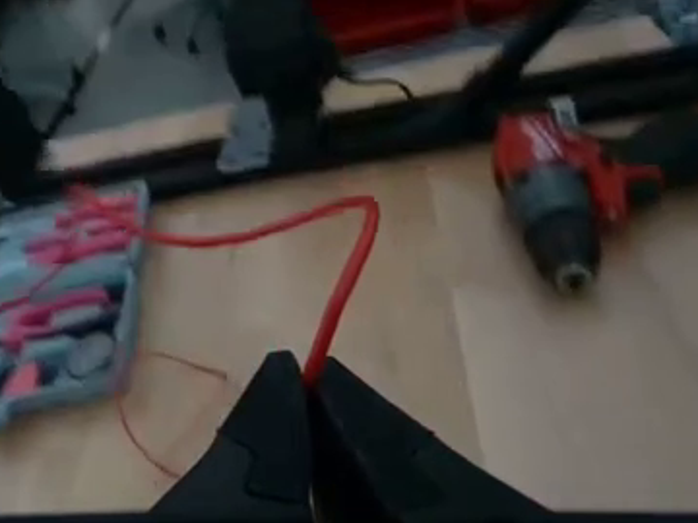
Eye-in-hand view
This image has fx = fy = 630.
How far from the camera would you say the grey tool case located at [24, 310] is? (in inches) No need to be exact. 20
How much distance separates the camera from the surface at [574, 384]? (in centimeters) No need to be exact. 39
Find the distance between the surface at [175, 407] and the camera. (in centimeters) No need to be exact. 43
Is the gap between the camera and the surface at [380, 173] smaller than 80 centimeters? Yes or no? yes
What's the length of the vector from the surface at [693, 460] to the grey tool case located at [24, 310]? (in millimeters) 479
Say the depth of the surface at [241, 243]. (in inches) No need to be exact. 22
